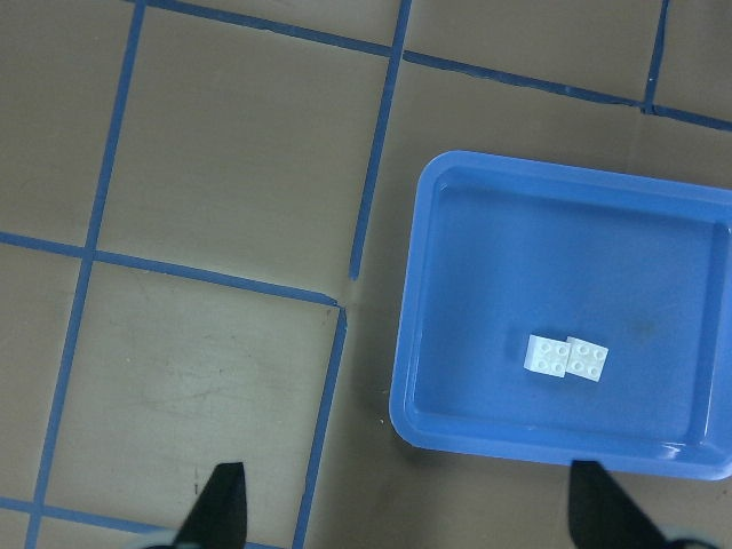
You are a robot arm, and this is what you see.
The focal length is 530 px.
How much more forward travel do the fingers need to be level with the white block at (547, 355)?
Around 31.9 cm forward.
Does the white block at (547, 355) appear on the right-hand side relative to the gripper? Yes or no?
Yes
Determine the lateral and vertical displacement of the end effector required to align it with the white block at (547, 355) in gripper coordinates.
The gripper should go 14.7 cm right and 5.0 cm down.
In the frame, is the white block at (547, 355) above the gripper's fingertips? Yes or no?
Yes.
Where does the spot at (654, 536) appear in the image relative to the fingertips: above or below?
In the image, the spot at (654, 536) is below the fingertips.
